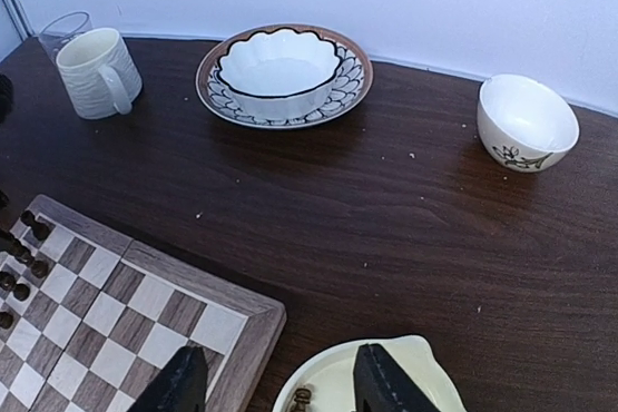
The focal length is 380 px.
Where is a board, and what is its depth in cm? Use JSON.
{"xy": [117, 305], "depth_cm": 26.9}
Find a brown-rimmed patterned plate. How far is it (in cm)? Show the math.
Location: (354, 79)
Edges: (196, 77), (372, 77)
Size in the image = 372 - 196 = 176 px
Physical size ≈ 20.4 cm
Depth = focal length * physical size / size in the image = 380 * 20.4 / 176 = 44.0 cm
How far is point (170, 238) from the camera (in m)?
0.34
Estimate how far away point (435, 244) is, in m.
0.31
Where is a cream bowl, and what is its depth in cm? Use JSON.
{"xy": [528, 126], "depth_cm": 36.1}
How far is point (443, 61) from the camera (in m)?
0.49
